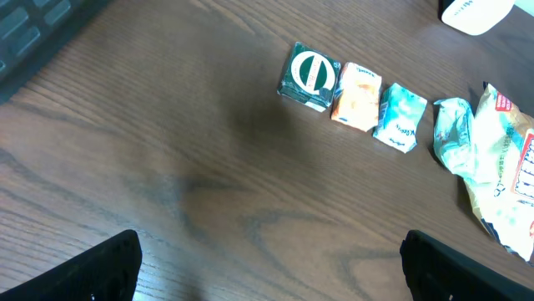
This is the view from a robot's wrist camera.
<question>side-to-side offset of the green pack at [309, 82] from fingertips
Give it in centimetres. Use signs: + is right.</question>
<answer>+4.6</answer>
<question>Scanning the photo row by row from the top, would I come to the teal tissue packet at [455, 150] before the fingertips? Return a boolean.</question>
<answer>True</answer>
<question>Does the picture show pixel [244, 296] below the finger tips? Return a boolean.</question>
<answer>True</answer>
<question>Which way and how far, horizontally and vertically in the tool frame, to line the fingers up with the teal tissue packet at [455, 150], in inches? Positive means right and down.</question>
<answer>+9.1, +2.9</answer>
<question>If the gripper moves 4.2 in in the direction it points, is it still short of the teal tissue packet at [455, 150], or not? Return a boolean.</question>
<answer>True</answer>
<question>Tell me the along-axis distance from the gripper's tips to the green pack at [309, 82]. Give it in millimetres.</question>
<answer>241</answer>
